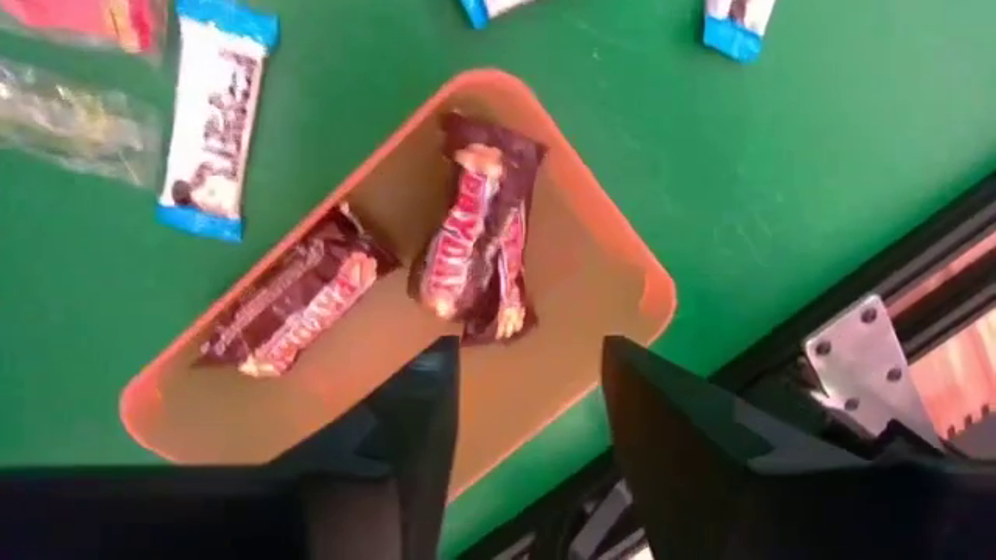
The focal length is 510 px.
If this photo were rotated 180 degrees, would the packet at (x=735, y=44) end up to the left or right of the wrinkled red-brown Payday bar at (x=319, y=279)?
left

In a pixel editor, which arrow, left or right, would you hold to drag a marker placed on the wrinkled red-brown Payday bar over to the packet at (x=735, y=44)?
right

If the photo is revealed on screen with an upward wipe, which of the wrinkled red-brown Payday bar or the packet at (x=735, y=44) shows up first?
the wrinkled red-brown Payday bar

